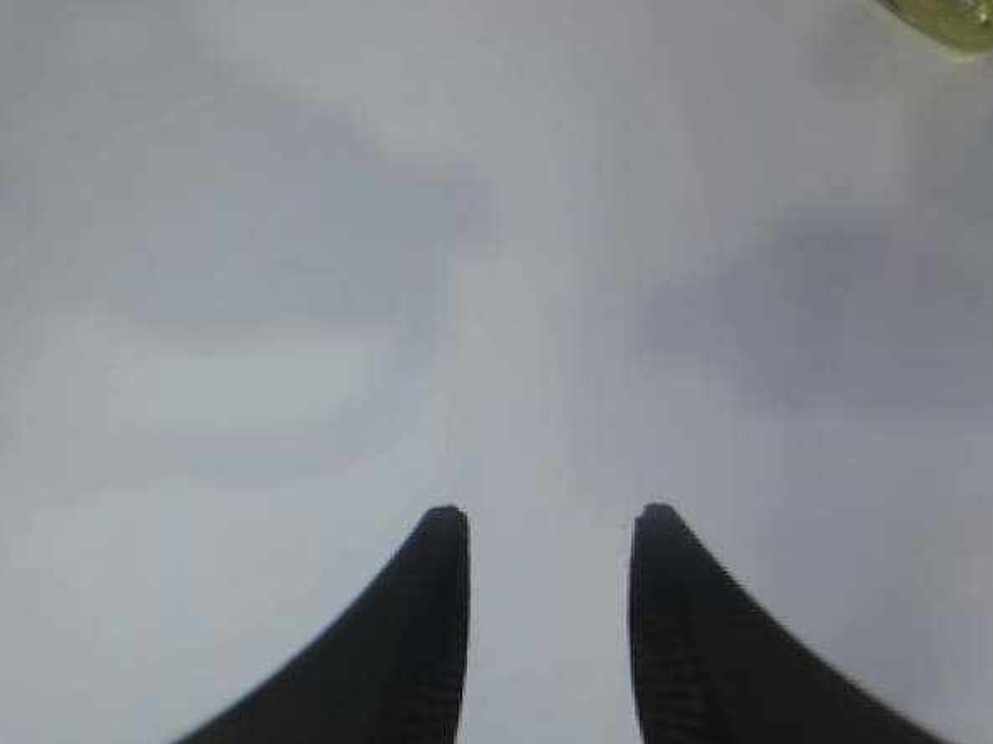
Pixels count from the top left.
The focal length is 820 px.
lateral/vertical alignment correction for the yellow bottle near (973, 12)
Answer in cm. -> 14.0 centimeters right and 7.7 centimeters up should do it.
How far must the jaws travel forward to reach the level of the yellow bottle near (973, 12), in cm? -> 19.3 centimeters or so.
